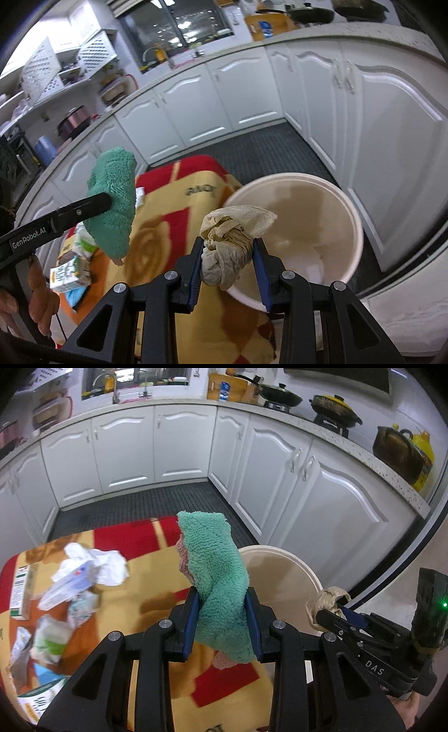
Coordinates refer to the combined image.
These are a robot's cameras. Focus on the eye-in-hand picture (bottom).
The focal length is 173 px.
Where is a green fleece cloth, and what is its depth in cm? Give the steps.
Pixel: (215, 580)
Endpoints: (197, 589), (249, 582)
Apparent size = √((249 - 197)² + (589 - 582)²) = 52 px
Actual size ≈ 3.4 cm
Distance from the camera = focal length · actual size / apparent size = 173 · 3.4 / 52 = 11.3 cm
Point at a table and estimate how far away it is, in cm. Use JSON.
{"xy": [156, 591], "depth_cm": 22.9}
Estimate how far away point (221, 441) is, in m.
1.073
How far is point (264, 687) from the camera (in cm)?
16.3
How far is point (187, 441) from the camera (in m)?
1.115
